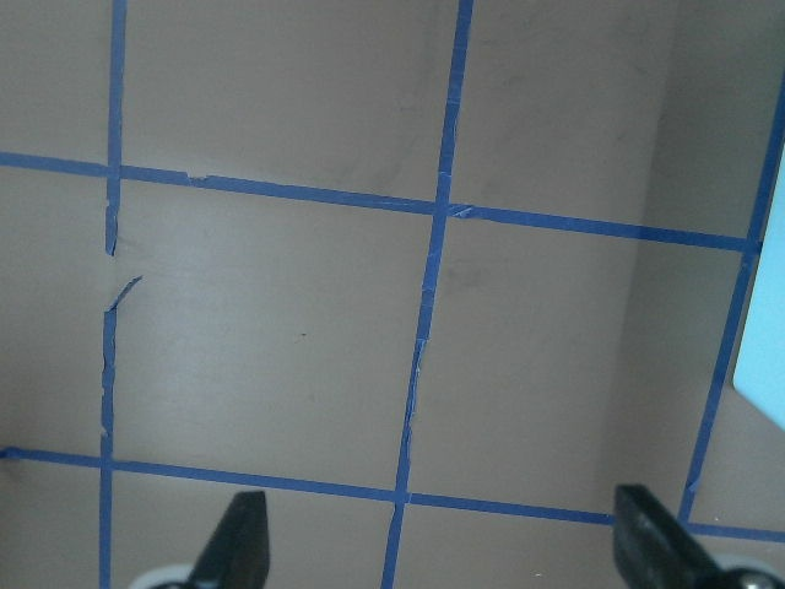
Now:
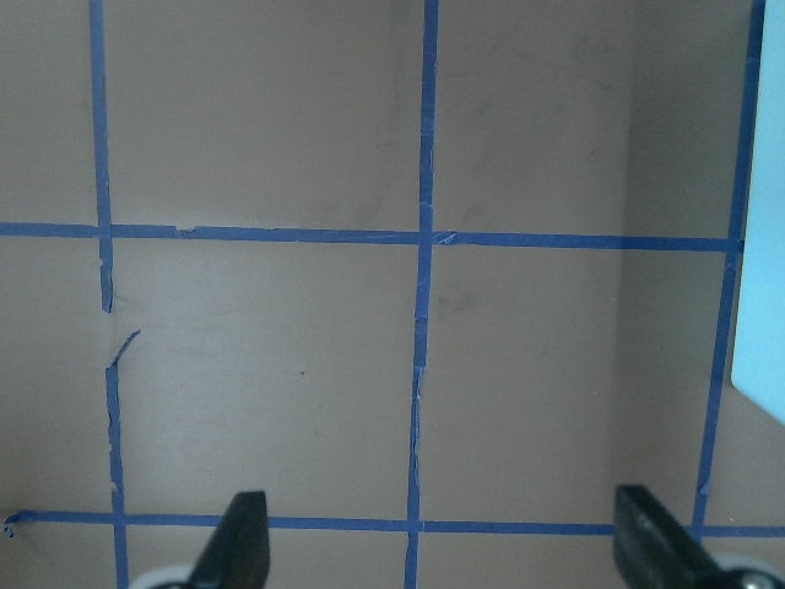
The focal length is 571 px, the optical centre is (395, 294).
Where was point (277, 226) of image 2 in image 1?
[291, 183]
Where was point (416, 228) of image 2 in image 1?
[432, 198]
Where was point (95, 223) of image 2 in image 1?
[104, 163]
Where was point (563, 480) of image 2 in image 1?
[554, 465]
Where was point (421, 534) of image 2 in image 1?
[407, 505]
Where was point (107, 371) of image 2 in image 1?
[105, 314]
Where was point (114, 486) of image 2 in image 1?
[104, 431]
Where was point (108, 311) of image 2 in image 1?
[111, 253]
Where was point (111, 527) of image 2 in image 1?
[97, 471]
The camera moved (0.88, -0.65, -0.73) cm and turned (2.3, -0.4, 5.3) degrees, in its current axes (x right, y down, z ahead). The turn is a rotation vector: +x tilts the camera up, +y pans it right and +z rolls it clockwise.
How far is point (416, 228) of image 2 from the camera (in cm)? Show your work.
Same point in image 1: (432, 198)
Lens distortion: small
Corrected for the turn = (432, 198) rotated by (-2.3, 0.4, -5.3) degrees = (428, 218)
Disparity in x = 428 - 416 = 12 px
Pixels from centre = 428 - 395 = 33 px
Depth = (focal length * move right - pixels from centre * move ahead) / disparity = (571 * 0.88 - 33 * (-0.73)) / 12 = (502.48 - (-24.09)) / 12 = 526.57 / 12 = 43.9 cm
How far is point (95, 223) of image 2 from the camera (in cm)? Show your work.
Same point in image 1: (104, 163)
Lens distortion: small
Corrected for the turn = (104, 163) rotated by (-2.3, 0.4, -5.3) degrees = (101, 214)
Disparity in y = 214 - 223 = -9 px, too small to triangulate
Estimated depth ≈ 43.7 cm
